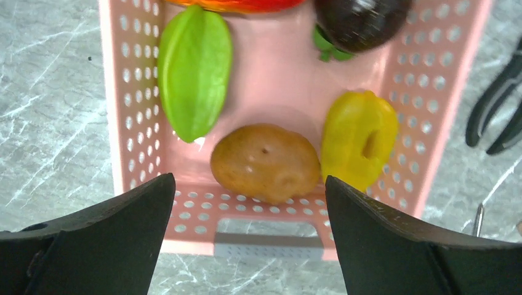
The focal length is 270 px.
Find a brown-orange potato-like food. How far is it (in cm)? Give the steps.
Pixel: (265, 167)
Endpoints: (216, 146), (318, 178)
Span in pixels = √((318 − 216)² + (178 − 146)²) = 107 px
Real span ≈ 8.7 cm
Depth = focal length × real span / span in pixels = 270 × 8.7 / 107 = 22.0 cm
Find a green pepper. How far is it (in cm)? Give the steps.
Pixel: (194, 58)
Endpoints: (158, 69), (229, 78)
Span in pixels = √((229 − 158)² + (78 − 69)²) = 72 px
Real span ≈ 4.8 cm
Depth = focal length × real span / span in pixels = 270 × 4.8 / 72 = 18.0 cm
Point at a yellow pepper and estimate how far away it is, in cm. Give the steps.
Pixel: (361, 124)
Endpoints: (323, 129), (393, 148)
Span in pixels = √((393 − 323)² + (148 − 129)²) = 73 px
Real span ≈ 5.8 cm
Depth = focal length × real span / span in pixels = 270 × 5.8 / 73 = 21.5 cm
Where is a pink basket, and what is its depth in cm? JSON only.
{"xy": [287, 86], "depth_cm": 23.3}
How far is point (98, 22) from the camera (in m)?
0.21
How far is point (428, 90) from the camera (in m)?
0.18
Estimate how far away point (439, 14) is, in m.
0.17
